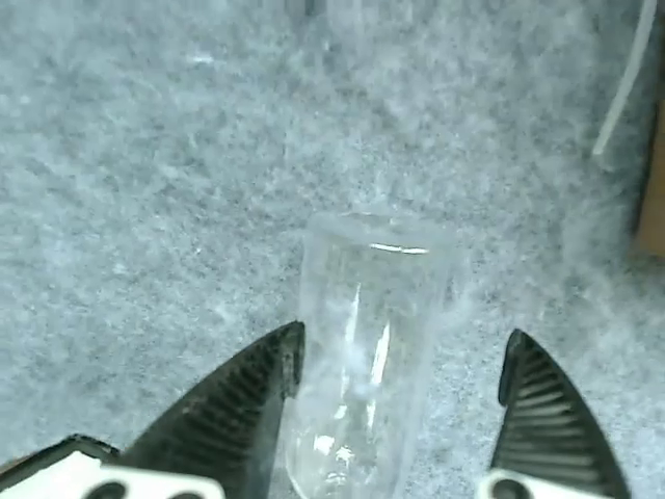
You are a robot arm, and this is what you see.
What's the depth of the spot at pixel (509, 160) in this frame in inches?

6

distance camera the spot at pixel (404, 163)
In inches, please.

6

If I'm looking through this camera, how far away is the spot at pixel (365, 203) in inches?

6

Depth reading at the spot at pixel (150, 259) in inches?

6

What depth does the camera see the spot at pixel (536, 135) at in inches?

6

